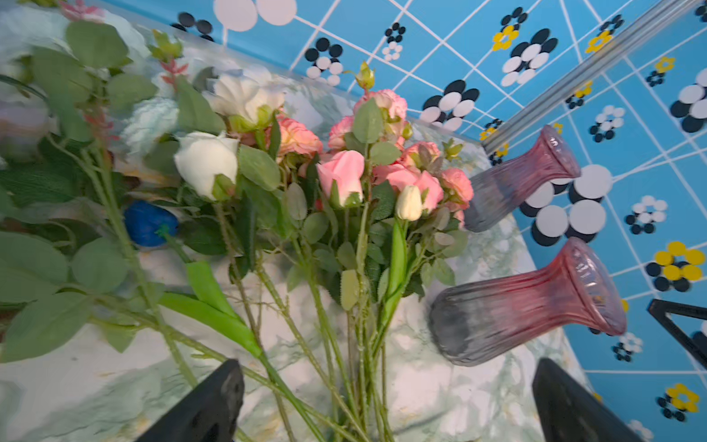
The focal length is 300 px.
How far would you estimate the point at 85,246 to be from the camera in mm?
241

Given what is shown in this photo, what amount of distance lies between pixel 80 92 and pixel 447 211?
41.6 centimetres

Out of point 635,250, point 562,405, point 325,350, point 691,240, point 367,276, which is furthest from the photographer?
point 635,250

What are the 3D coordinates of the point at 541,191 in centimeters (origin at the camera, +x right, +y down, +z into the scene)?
(51.4, -7.7, 77.5)

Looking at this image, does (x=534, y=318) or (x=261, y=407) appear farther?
(x=534, y=318)

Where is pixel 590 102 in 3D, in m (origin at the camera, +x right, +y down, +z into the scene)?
(0.591, -0.276, 0.685)

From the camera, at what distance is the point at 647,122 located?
59.5 cm

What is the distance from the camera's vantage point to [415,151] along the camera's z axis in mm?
508

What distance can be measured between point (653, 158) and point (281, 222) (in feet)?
2.548

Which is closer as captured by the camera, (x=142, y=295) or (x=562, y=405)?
(x=562, y=405)

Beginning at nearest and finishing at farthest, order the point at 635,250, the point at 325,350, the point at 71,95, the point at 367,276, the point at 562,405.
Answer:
the point at 562,405
the point at 71,95
the point at 325,350
the point at 367,276
the point at 635,250

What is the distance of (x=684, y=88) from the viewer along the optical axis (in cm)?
54.5

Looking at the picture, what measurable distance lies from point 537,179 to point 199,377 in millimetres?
529

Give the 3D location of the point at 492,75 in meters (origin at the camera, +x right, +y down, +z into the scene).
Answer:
(0.327, -0.318, 0.661)

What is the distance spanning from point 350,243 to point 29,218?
26.3 centimetres

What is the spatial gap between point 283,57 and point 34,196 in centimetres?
38.7

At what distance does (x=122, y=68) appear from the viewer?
0.300 m

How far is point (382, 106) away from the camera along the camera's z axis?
1.323ft

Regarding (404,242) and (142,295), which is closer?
(142,295)

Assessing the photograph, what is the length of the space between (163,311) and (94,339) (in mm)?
44

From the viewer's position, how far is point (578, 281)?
0.304m

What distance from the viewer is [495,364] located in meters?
0.487

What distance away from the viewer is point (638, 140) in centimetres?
60.8
